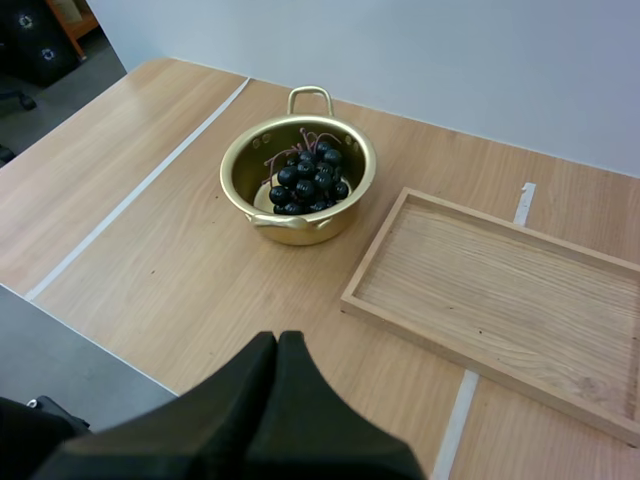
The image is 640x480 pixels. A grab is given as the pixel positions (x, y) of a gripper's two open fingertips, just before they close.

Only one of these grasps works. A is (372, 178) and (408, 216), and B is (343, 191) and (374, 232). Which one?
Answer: B

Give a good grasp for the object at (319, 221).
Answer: [[332, 166], [377, 147]]

